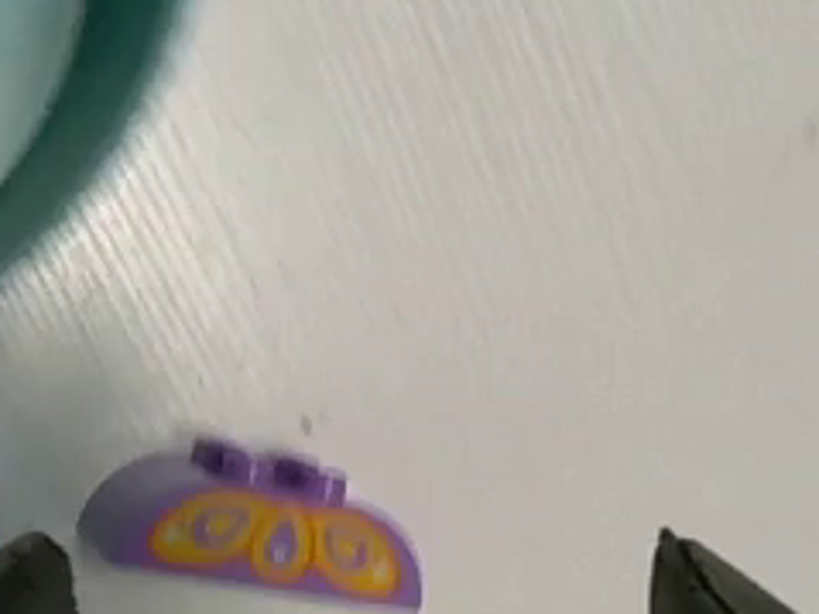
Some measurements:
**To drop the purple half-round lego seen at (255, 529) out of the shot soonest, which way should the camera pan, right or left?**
Right

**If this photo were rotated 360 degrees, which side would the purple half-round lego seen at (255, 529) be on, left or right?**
Left

